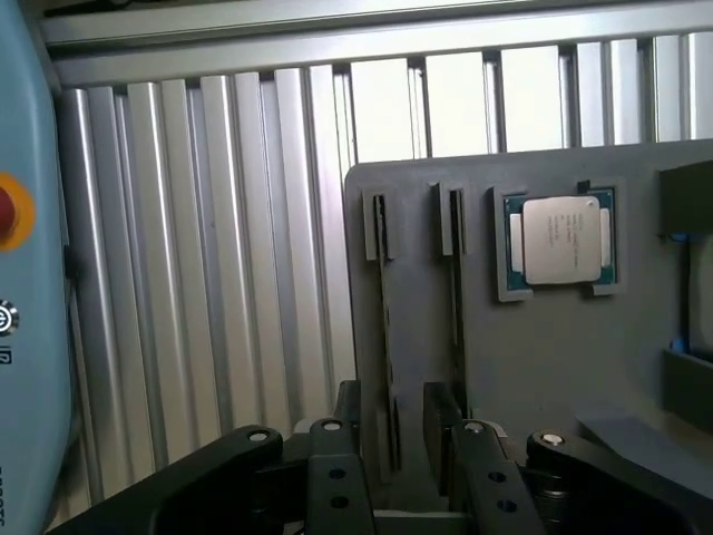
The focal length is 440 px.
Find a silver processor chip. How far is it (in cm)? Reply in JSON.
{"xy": [560, 225], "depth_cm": 21.3}
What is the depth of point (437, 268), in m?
0.230
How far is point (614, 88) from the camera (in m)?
0.229
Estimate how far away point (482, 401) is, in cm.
23.3
